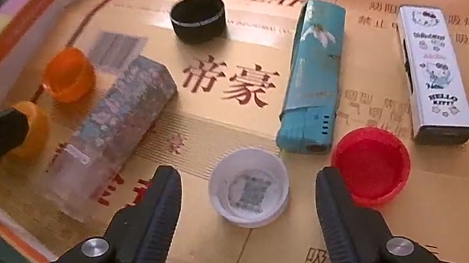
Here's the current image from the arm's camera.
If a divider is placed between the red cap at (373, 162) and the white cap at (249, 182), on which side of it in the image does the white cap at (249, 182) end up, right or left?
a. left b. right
a.
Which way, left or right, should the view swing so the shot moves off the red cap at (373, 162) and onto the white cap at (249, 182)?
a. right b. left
b.
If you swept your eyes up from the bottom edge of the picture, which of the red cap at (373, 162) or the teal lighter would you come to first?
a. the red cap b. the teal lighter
a.
